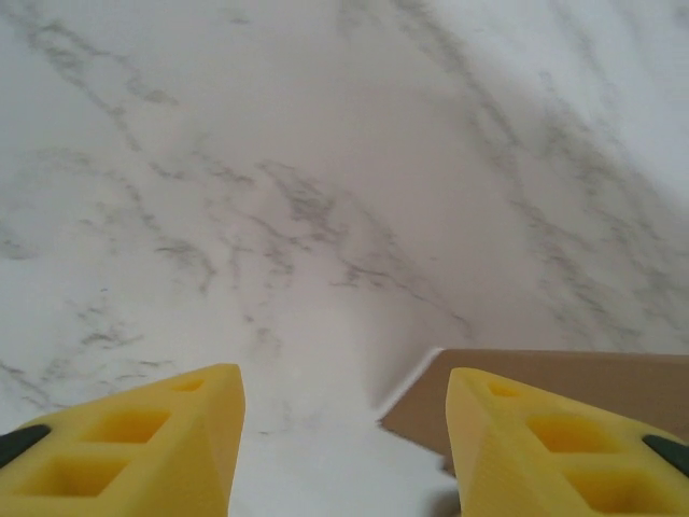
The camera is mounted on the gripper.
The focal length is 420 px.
Input: How far away does the spot at (83, 301) sit from the point where this was shot? (in mm)
Output: Around 154 mm
Input: Are the camera and the spot at (342, 111) separated by more than 400 mm? Reply YES or NO.
Output: NO
Input: In terms of depth, which comes first from the camera: the spot at (199, 437) or the spot at (600, 234)?
Output: The spot at (199, 437)
Input: In this image, is the spot at (450, 129) over 410 mm away from the camera? Reply YES or NO.
Output: NO
Input: Depth estimate for the spot at (459, 131), please. (in mm)
Output: Around 225 mm
